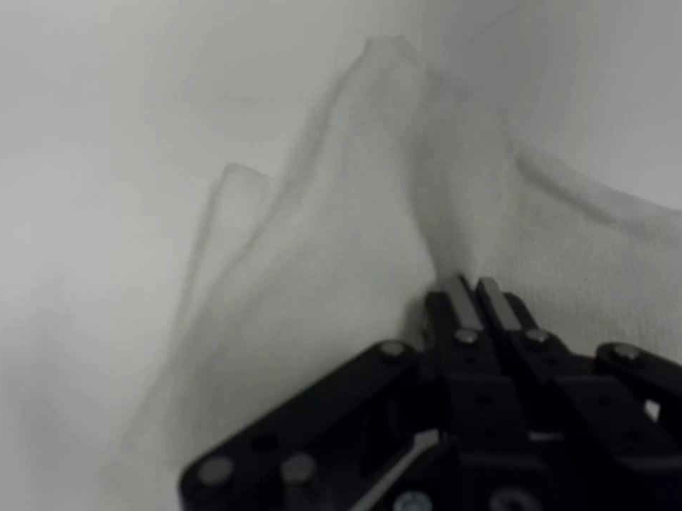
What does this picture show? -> A black robot gripper is pinching a pale, creased cloth that lies on a whitish surface.
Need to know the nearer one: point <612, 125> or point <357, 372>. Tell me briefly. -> Looks like point <357, 372>.
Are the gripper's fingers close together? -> Yes, they are.
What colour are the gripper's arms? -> Black
